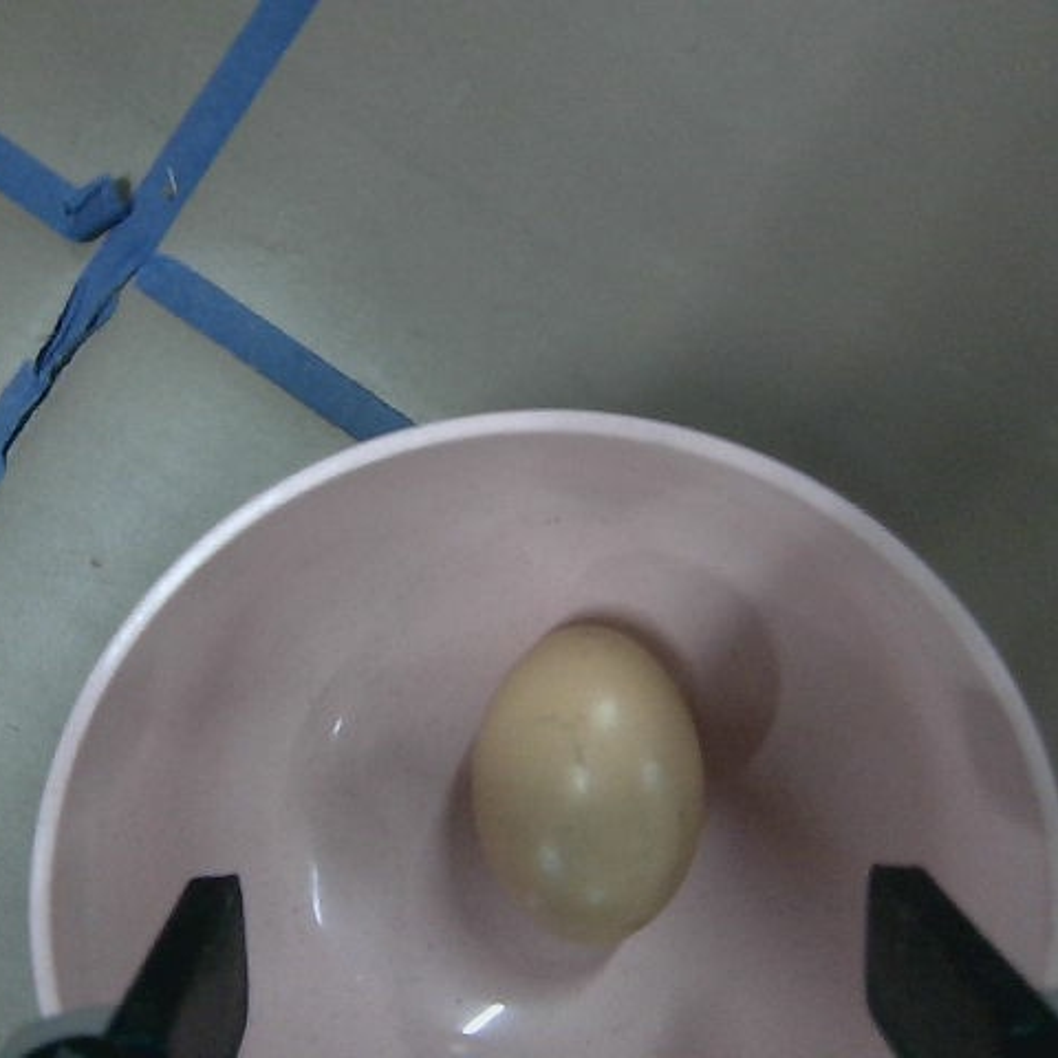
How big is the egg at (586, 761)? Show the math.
True size ≈ 5.7 cm
Edge pixels: (586, 624), (586, 944)
Size in pixels = 944 - 624 = 320 px
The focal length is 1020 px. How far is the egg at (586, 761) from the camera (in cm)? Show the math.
Distance = focal length × true size / size in pixels = 1020 × 5.7 / 320 = 18.2 cm
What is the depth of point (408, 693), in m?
0.21
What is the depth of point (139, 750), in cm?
16.5
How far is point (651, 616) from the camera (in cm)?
20.1
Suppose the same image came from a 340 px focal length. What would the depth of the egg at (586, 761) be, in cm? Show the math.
Distance = focal length × true size / size in pixels = 340 × 5.7 / 320 = 6.1 cm
